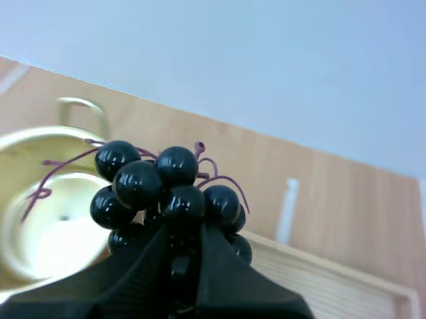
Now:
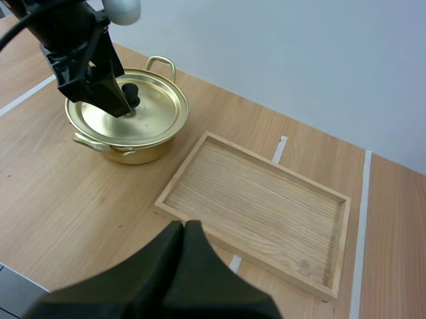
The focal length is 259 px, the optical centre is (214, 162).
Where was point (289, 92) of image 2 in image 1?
[292, 112]
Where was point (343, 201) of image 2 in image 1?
[404, 298]
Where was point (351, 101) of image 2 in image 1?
[397, 119]
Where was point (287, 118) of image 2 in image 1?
[294, 146]
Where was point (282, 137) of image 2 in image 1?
[290, 181]
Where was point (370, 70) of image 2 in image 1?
out of view
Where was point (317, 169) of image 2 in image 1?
[349, 231]
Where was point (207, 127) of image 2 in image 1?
hidden
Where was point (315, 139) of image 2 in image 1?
[340, 175]
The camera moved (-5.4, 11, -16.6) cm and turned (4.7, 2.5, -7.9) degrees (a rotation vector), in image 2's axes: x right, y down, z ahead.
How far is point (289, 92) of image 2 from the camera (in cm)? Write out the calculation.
Match in image 1: (292, 112)
Lens distortion: small
Without the rotation = (292, 112) rotated by (-4.7, -2.5, 7.9) degrees = (284, 144)
Shift in y = 144 - 92 = 52 px
Pixels from centre = 144 - 162 = -18 px
Depth = (focal length * move down - pixels from centre * move ahead) / shift = (259 * 11 - (-18) * (-16.6)) / 52 = (2849 - 298.8) / 52 = 2550.2 / 52 = 49.0 cm
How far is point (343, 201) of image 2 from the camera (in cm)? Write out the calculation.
Match in image 1: (404, 298)
Lens distortion: small
Without the rotation = (404, 298) rotated by (-4.7, -2.5, 7.9) degrees = (374, 347)
Shift in y = 347 - 201 = 146 px
Pixels from centre = 347 - 162 = 185 px
Depth = (focal length * move down - pixels from centre * move ahead) / shift = (259 * 11 - 185 * (-16.6)) / 146 = (2849 - (-3071)) / 146 = 5920 / 146 = 40.5 cm
